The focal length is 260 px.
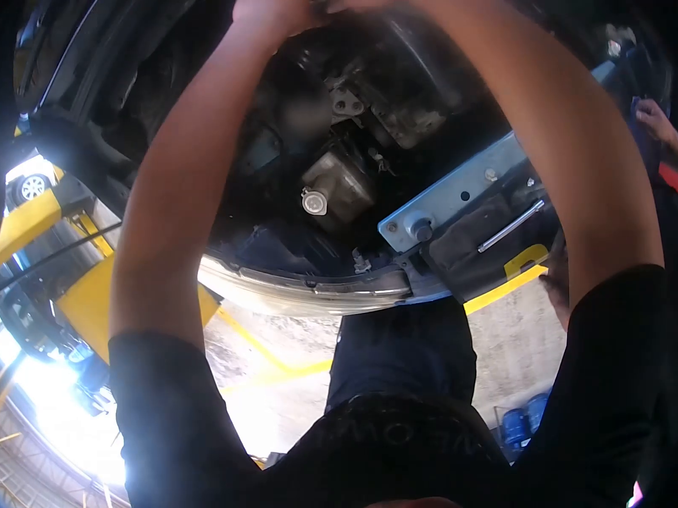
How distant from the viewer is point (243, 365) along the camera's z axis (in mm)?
2189

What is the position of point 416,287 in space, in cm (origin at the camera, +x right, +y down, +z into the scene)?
(14.8, 6.3, 47.7)

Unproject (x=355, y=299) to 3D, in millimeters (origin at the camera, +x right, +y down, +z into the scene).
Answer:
(32, 86, 494)

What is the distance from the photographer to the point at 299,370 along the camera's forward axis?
6.809ft

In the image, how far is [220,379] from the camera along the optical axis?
2.462 metres

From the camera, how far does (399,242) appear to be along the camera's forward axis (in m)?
0.433

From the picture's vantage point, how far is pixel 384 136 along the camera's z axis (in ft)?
1.635

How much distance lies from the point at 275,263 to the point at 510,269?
1.380 ft

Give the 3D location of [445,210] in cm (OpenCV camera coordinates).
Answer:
(16.9, -7.0, 38.7)

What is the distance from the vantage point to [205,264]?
39.9cm

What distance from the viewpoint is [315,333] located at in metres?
1.778

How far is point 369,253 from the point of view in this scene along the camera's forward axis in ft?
1.800

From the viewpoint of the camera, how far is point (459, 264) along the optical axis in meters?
0.428
